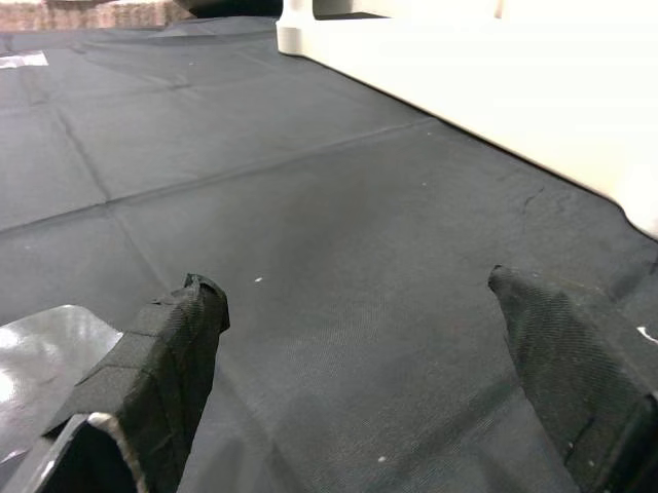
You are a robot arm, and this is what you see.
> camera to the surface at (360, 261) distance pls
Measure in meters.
0.212 m
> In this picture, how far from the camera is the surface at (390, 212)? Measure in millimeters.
250 mm
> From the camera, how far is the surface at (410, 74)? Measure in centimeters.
38.3 cm
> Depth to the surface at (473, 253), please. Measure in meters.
0.221 m
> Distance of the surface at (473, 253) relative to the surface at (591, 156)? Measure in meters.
0.121 m
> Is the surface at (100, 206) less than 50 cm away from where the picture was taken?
yep
